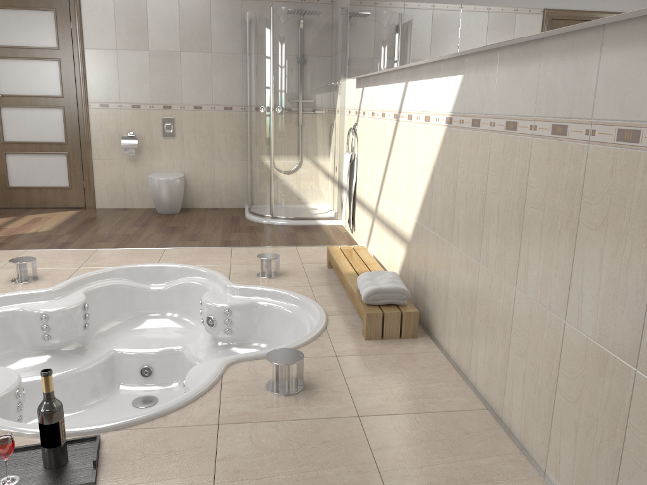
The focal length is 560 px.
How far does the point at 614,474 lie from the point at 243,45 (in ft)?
16.9

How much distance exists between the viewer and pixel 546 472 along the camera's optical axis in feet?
5.65

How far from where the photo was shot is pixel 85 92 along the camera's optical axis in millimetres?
5498

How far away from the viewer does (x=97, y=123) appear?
5.60 meters

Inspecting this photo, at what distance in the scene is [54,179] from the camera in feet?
18.7

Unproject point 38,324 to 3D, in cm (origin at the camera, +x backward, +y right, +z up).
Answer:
(-313, -160, -46)

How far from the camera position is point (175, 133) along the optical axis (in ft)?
18.8

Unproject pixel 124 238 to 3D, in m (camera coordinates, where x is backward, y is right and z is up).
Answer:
(-4.57, -1.62, 0.03)

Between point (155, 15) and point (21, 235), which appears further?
point (155, 15)

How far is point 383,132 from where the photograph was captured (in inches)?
145

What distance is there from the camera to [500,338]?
2.02m

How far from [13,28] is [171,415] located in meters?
4.88

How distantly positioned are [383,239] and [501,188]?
1.72m

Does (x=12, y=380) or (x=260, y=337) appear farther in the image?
(x=260, y=337)

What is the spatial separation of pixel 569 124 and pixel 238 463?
141cm

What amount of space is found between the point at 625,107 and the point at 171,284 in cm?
305

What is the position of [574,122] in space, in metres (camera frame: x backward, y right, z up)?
(-1.55, 0.70, 0.33)

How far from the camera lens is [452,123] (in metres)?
2.46

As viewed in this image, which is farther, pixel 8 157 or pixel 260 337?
pixel 8 157

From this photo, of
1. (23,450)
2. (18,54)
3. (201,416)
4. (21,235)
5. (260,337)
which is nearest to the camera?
(23,450)

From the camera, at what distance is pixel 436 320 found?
270 cm

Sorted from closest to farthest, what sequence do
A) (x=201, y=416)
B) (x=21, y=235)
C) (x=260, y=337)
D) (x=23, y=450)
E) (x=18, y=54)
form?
(x=23, y=450) → (x=201, y=416) → (x=260, y=337) → (x=21, y=235) → (x=18, y=54)

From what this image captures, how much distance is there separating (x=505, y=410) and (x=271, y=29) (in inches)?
154
